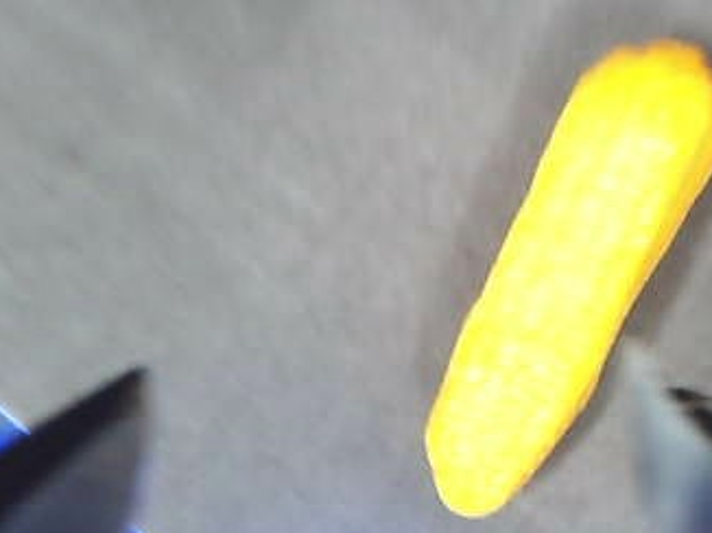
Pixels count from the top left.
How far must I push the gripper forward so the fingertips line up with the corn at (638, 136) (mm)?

121 millimetres.

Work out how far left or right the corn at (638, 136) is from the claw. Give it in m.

Right 0.061 metres.

